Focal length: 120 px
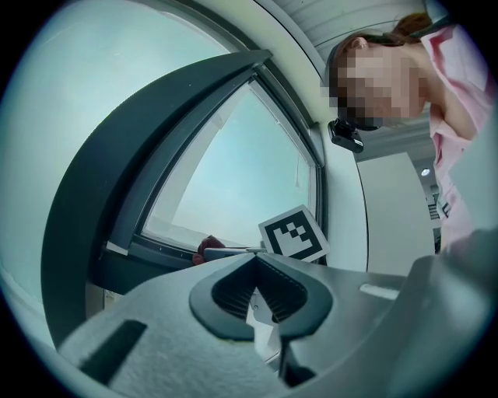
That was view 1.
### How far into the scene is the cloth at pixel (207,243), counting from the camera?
201mm

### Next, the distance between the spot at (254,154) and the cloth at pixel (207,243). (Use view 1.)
348mm

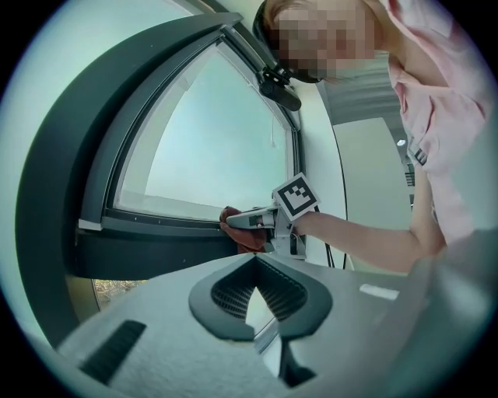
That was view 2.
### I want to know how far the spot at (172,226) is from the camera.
178mm

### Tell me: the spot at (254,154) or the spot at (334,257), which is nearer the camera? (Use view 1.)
the spot at (254,154)

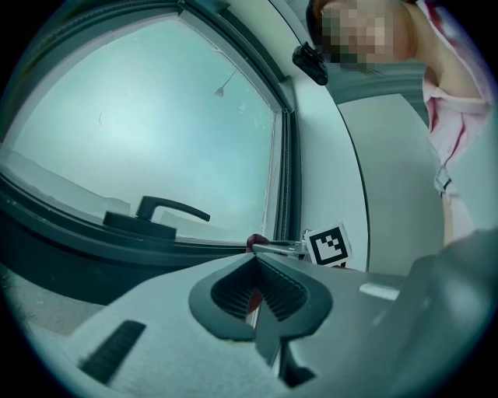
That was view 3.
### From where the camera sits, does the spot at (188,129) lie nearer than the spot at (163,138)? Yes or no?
no

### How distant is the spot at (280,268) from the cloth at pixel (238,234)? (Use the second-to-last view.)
175mm

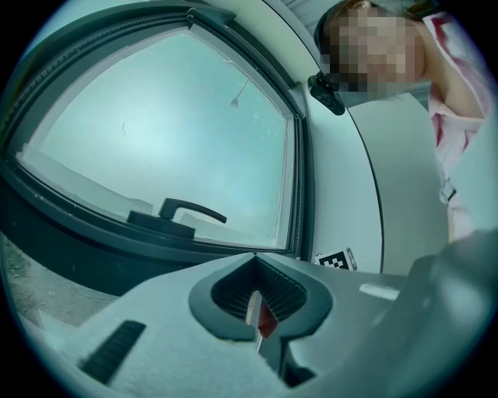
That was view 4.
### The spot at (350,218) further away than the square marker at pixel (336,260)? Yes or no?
yes

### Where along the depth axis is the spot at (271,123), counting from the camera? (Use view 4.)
530mm

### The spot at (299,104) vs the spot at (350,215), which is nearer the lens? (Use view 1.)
the spot at (350,215)

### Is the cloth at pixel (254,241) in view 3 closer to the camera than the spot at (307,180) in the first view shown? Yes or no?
yes

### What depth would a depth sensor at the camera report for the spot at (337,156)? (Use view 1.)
831mm

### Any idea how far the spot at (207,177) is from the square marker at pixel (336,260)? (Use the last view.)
336mm

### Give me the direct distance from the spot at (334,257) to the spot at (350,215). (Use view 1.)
281mm

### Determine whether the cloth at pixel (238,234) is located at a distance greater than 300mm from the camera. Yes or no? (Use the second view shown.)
no

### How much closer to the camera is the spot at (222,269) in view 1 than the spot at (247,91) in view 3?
375mm

